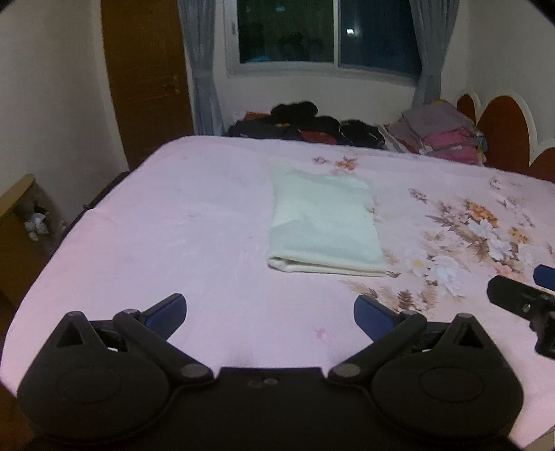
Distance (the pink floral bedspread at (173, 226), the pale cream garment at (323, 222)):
1ft
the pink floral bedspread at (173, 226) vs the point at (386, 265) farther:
the pink floral bedspread at (173, 226)
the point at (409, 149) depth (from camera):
5ft
